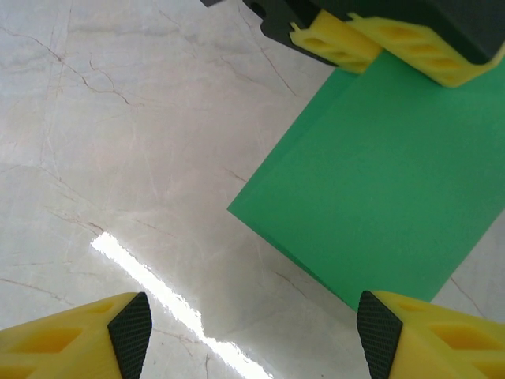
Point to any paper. column 387, row 174
